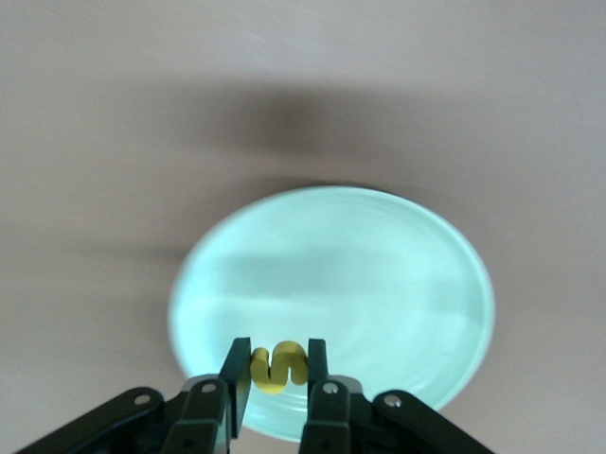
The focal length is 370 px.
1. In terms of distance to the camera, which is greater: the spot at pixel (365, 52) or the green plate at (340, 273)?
The green plate at (340, 273)
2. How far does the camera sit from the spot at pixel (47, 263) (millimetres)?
Roughly 242 millimeters
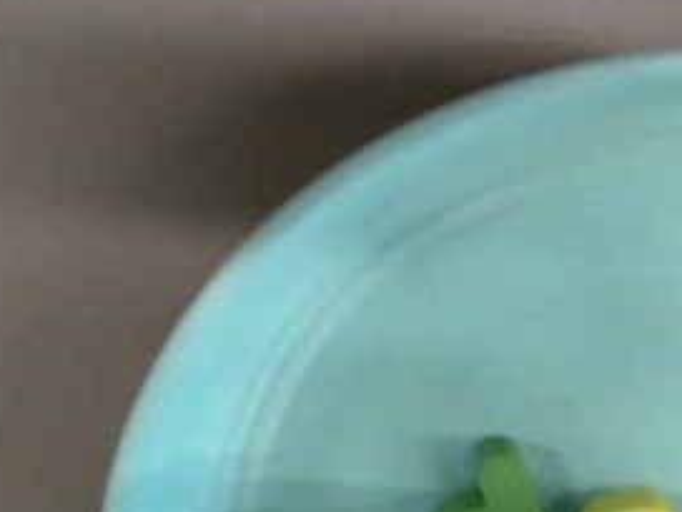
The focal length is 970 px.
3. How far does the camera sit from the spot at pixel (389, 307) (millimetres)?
Roughly 171 millimeters
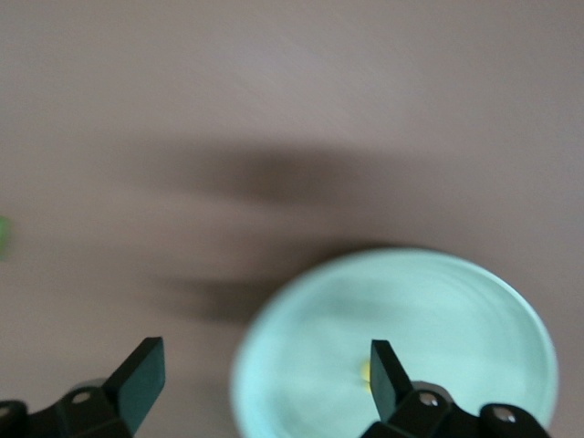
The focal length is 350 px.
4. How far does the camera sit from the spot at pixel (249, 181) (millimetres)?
Roughly 218 millimeters
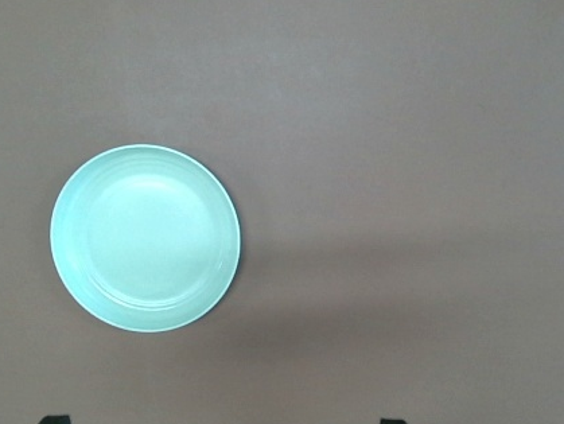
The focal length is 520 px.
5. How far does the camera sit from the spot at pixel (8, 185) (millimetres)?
Roughly 557 millimeters
